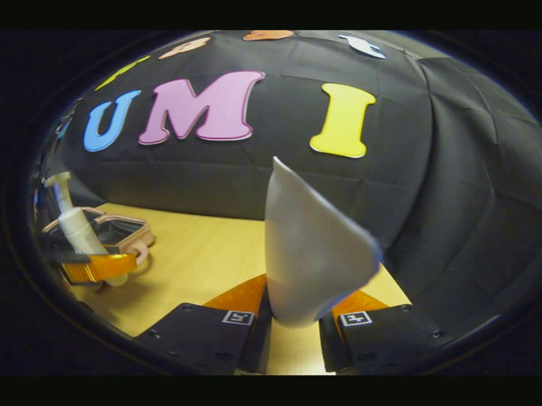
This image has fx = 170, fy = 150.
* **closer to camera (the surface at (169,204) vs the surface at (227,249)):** the surface at (227,249)
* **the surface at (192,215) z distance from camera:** 21 inches
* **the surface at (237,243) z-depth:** 15 inches
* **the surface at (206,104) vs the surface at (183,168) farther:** the surface at (183,168)
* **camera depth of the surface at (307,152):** 17 inches
